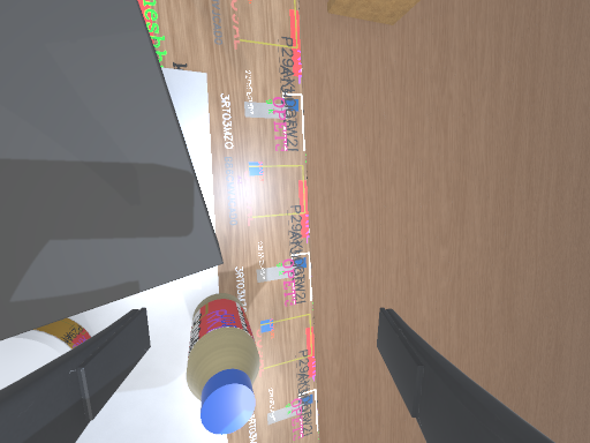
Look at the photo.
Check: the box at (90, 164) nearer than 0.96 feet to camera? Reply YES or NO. YES
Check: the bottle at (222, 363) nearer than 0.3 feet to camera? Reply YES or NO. NO
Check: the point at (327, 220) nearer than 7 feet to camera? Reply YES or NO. YES
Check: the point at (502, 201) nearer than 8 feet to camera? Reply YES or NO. YES
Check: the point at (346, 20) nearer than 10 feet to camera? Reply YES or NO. YES
